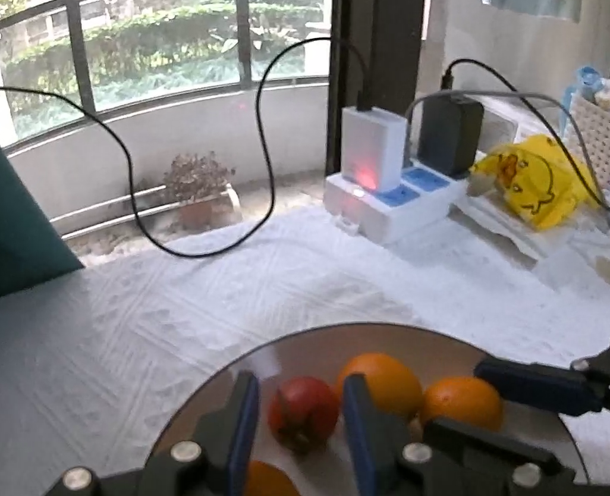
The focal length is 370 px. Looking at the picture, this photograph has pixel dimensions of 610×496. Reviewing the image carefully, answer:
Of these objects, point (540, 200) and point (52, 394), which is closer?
point (52, 394)

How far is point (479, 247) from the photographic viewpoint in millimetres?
257

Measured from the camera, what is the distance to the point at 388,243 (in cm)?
25.8

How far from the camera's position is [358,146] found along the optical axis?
260 mm

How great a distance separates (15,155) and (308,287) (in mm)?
1665

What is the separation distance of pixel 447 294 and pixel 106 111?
1.681 meters

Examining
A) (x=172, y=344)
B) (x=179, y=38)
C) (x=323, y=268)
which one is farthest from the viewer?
(x=179, y=38)

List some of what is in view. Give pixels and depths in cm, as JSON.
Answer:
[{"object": "red tomato", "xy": [303, 413], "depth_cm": 12.0}]

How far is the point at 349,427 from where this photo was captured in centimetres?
9.7

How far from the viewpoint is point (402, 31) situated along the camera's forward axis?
0.298m

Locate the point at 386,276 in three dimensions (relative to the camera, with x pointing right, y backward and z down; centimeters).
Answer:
(5.3, -23.2, 1.8)

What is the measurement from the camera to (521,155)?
0.248 m

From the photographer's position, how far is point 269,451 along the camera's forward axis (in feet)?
0.432

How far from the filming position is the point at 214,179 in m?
1.514

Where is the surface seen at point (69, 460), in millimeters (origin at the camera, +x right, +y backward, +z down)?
(-110, -121, 95)

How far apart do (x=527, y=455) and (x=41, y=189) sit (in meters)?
1.821

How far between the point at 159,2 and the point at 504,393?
1.777 meters

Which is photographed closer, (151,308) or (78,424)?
(78,424)
